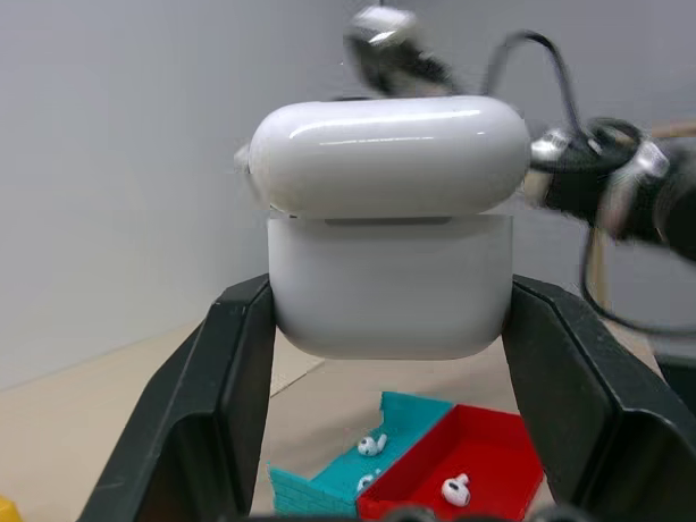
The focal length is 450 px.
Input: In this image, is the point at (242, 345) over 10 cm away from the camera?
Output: no
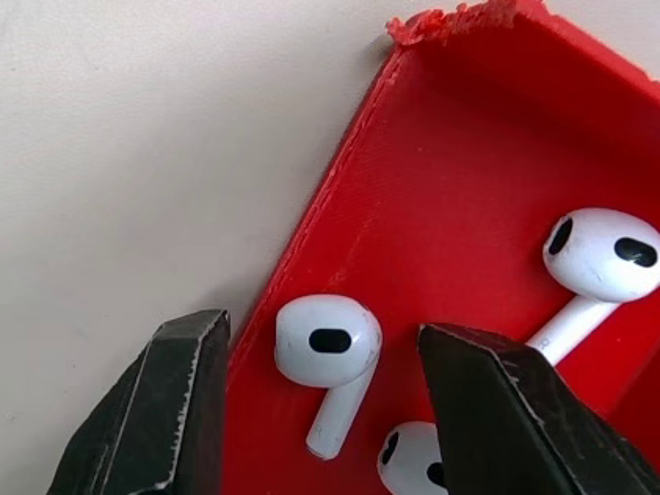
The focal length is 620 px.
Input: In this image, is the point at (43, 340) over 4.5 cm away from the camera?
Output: yes
